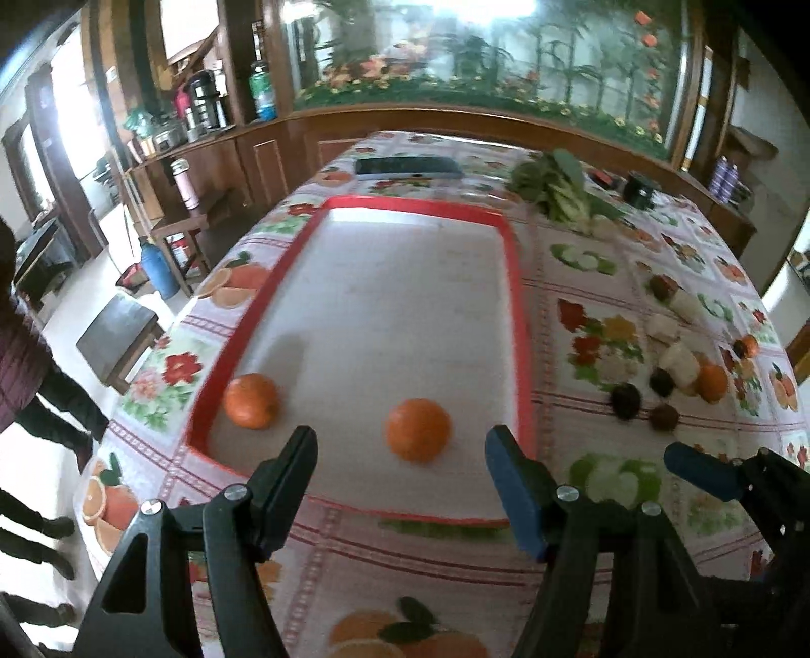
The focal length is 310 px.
Hey, how wide's the orange located at (417, 428)?
A) 1.8 cm
B) 3.5 cm
C) 6.9 cm
D) 0.9 cm
B)

what is distance of the orange located at (417, 428) to the camera
A) 26.3 cm
B) 15.8 cm
C) 9.5 cm
B)

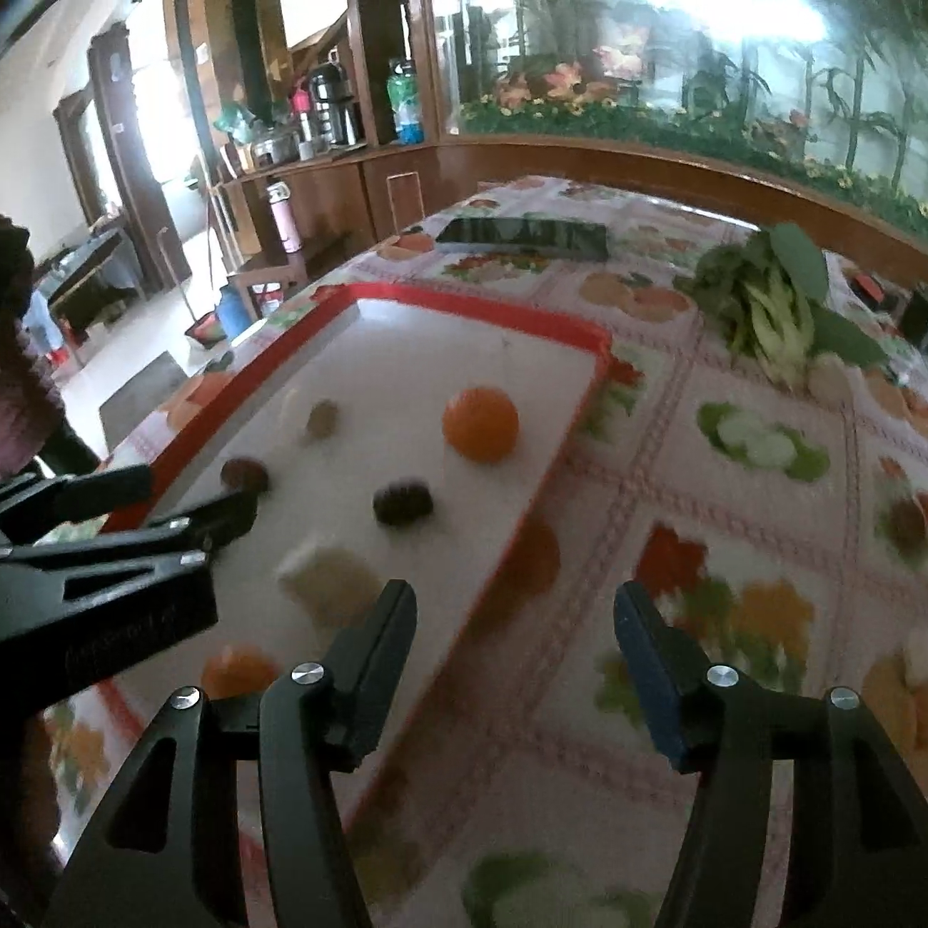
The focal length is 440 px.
Hey, how wide's the dark fruit located at (400, 504)?
A) 2.6 cm
B) 10.4 cm
C) 21.0 cm
D) 5.2 cm
A)

what is distance of the dark fruit located at (400, 504) to the camera
A) 70.2 cm
B) 28.7 cm
C) 18.3 cm
D) 44.9 cm
C)

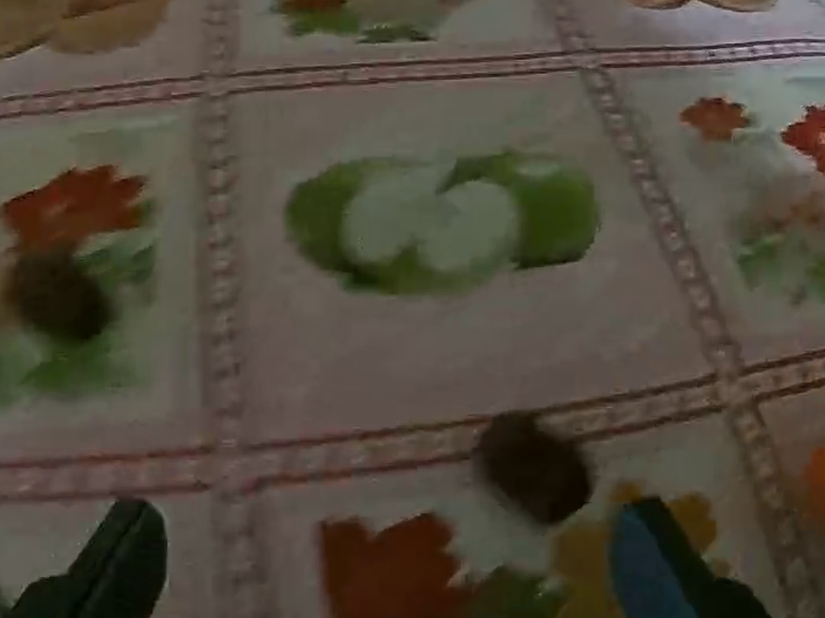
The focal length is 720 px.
what is distance of the small dark brown fruit located at (543, 473) to the camera
A) 15.4 cm
B) 7.8 cm
C) 30.2 cm
D) 59.3 cm
A)

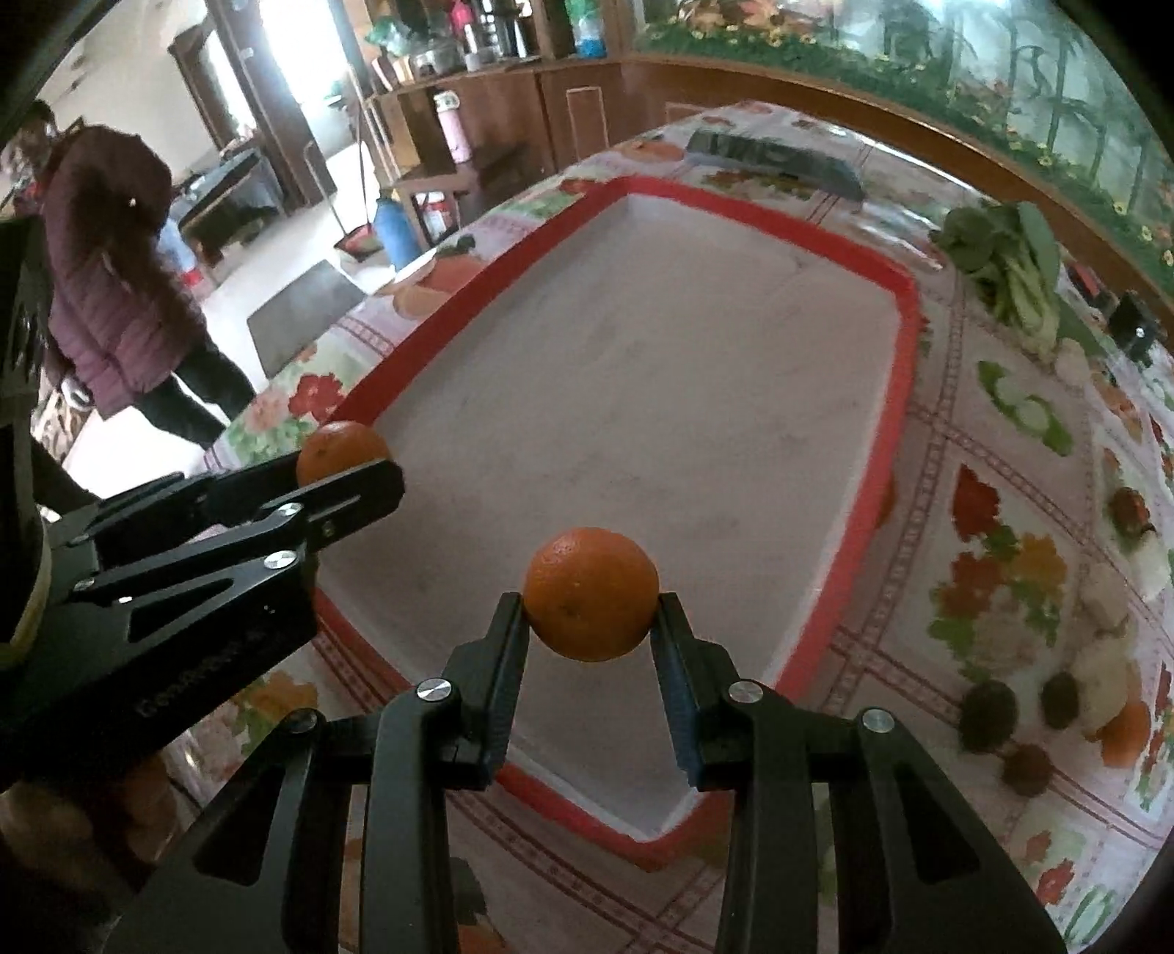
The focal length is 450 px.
what is distance of the red-rimmed white tray located at (682, 369) to the camera
A) 11.2 cm
B) 19.5 cm
C) 6.4 cm
B)

